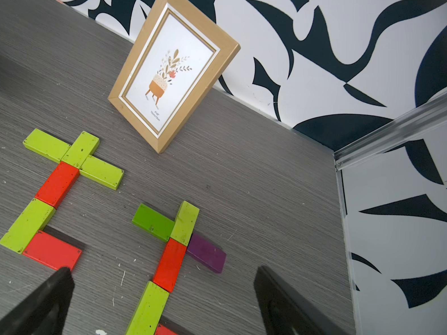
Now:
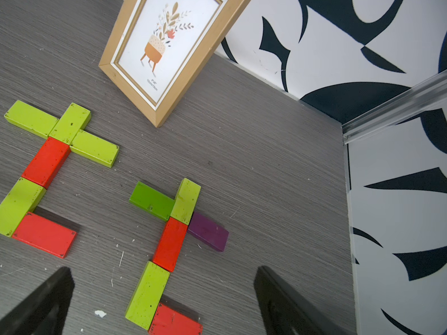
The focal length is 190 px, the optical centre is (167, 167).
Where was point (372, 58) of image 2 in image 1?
[355, 94]
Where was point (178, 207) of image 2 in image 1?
[177, 228]
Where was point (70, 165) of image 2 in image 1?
[78, 187]
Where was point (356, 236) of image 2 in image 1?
[355, 261]
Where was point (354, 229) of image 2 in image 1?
[352, 254]
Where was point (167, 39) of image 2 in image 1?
[169, 78]
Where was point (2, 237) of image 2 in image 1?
[13, 254]
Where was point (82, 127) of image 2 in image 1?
[91, 153]
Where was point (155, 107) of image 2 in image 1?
[158, 135]
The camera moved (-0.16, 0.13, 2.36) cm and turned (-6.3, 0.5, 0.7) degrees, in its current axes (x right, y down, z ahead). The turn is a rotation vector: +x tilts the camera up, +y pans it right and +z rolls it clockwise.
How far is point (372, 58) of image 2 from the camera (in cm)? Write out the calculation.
Same point in image 1: (355, 94)
Lens distortion: small, but non-square pixels can throw off triangulation
Estimated depth: about 36.2 cm
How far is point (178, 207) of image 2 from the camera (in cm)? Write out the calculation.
Same point in image 1: (177, 228)
Lens distortion: small
With the camera's turn undone = (177, 228) rotated by (6.3, -0.5, -0.7) degrees = (176, 206)
Disparity in x = 176 - 178 = -2 px, too small to triangulate
Estimated depth: about 26.6 cm
